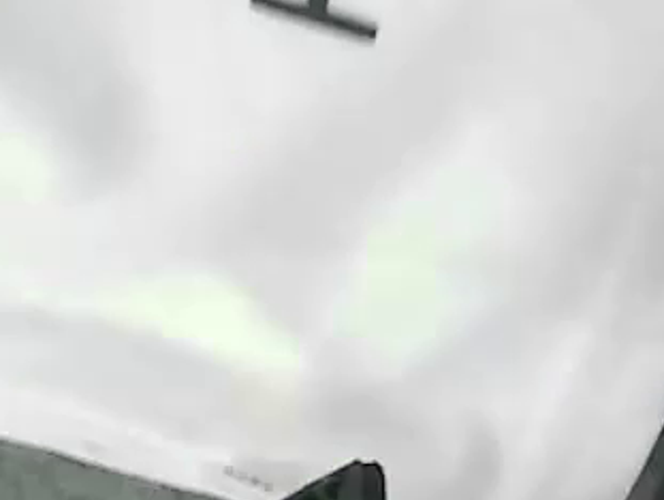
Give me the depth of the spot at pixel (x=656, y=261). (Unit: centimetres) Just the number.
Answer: 16.4
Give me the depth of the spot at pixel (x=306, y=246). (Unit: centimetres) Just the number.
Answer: 17.3
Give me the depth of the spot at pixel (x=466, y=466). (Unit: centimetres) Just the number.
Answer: 18.9
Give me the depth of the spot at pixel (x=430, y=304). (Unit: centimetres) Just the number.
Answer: 17.4
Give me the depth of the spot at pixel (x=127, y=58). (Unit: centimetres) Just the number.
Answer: 16.2
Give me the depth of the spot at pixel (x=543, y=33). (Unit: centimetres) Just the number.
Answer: 15.0
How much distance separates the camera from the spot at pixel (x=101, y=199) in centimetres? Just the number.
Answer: 17.5
